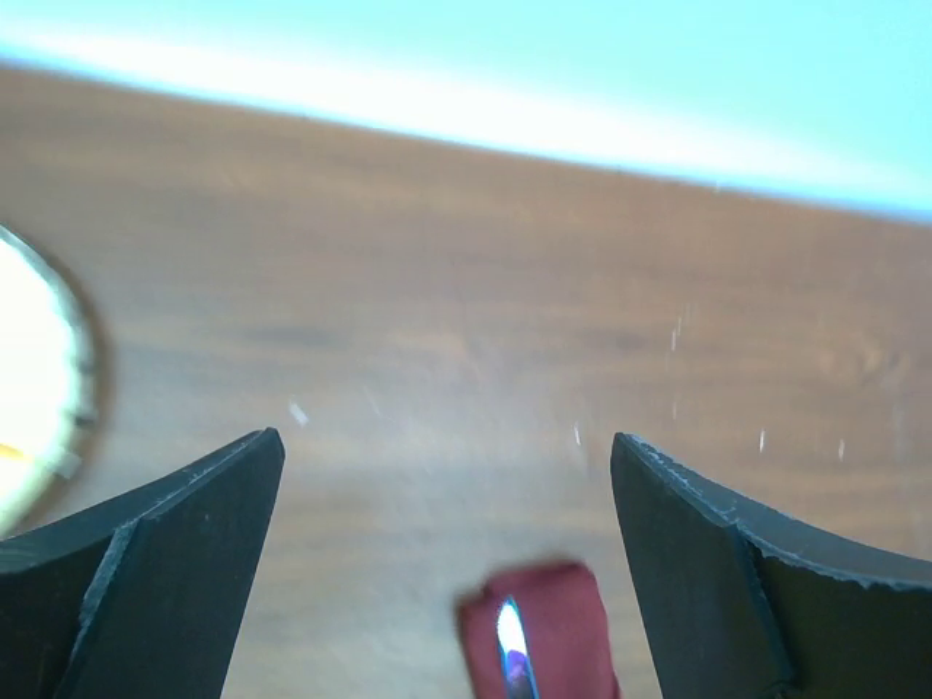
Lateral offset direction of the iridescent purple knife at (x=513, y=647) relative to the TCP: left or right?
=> Hmm, right.
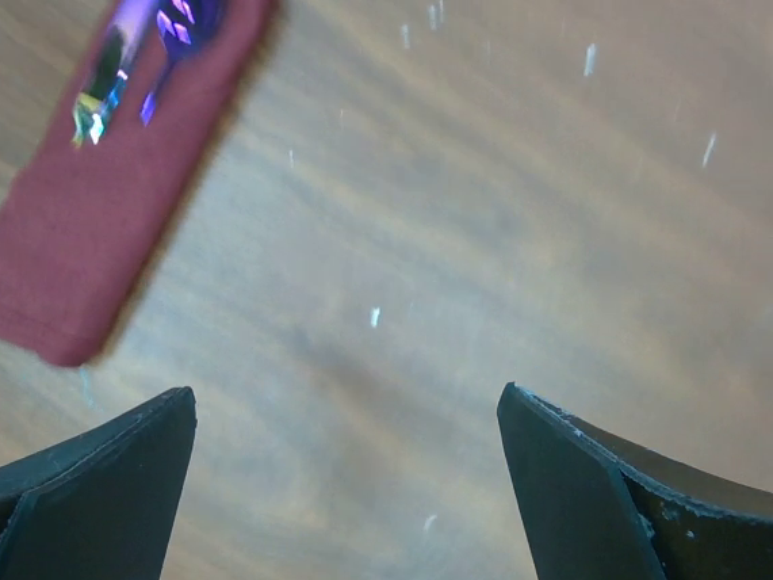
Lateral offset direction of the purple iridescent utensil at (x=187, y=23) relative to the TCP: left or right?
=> Hmm, left.
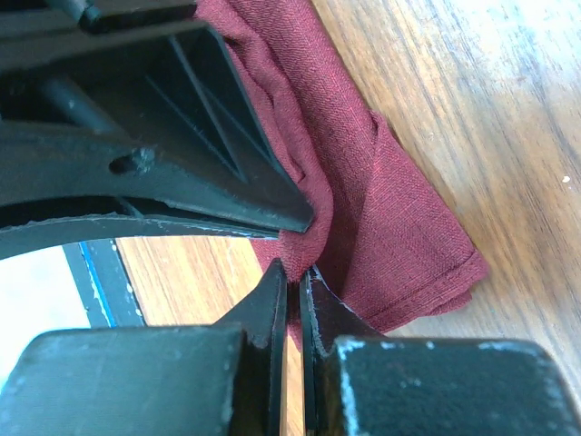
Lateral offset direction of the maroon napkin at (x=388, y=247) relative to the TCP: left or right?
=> Hmm, right.
